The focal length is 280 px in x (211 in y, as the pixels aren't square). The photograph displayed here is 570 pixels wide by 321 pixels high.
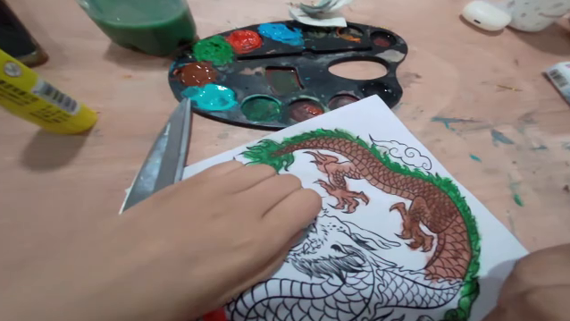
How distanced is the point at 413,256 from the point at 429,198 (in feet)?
0.169

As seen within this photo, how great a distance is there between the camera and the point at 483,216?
198 millimetres

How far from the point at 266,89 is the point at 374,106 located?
0.091 meters

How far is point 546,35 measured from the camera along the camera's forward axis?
28.1 centimetres

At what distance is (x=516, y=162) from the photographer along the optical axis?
8.54 inches

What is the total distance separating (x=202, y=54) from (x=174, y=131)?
0.094 m

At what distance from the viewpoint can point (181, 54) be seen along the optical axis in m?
0.232

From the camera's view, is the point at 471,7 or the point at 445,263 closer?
the point at 445,263

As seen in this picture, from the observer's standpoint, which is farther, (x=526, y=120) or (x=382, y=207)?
(x=526, y=120)

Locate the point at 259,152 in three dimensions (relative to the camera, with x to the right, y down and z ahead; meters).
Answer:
(-0.017, -0.008, 0.209)

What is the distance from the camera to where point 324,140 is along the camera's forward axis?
0.212 m

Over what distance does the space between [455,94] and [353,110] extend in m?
0.113

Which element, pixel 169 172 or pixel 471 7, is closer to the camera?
pixel 169 172

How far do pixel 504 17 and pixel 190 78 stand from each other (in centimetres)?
34.8

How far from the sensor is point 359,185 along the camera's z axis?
20.4 cm

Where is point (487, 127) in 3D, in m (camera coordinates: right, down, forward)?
(0.183, -0.038, 0.227)

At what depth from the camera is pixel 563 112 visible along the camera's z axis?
239mm

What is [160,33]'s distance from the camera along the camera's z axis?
8.51 inches

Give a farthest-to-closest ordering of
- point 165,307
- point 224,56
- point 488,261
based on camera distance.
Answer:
point 224,56, point 488,261, point 165,307

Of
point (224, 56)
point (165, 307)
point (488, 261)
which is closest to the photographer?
point (165, 307)

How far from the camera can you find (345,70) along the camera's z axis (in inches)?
9.42

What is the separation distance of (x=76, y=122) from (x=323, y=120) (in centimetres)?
16.5

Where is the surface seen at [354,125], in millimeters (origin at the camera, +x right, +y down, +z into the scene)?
(55, -36, 214)
